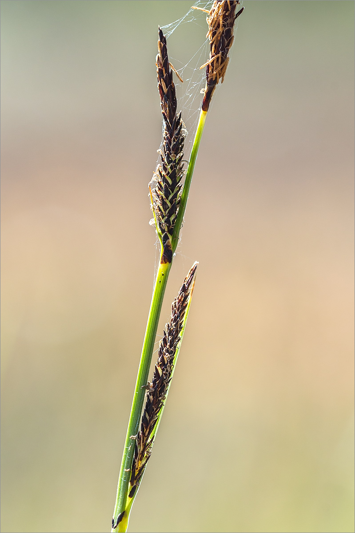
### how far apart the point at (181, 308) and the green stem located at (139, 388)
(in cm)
0.9

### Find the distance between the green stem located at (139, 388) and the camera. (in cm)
4.1

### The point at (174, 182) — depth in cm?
3.8

